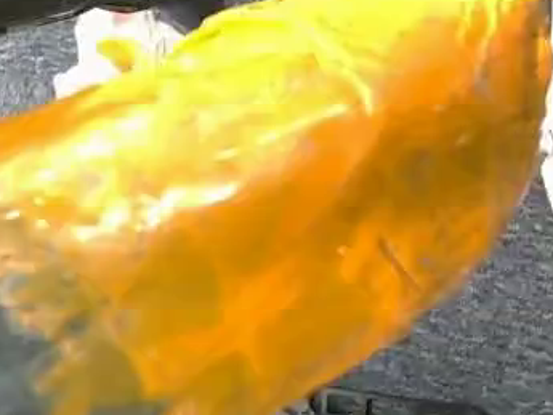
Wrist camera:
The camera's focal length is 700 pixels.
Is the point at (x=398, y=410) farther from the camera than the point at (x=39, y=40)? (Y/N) N.
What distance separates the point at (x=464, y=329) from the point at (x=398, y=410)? 9.4 cm.
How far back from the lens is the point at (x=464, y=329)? 62.8 cm.
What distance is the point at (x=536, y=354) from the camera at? 60.1 cm.
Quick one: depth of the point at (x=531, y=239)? 61.2 cm.
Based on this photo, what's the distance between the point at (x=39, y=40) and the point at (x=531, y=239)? 66.0 cm.
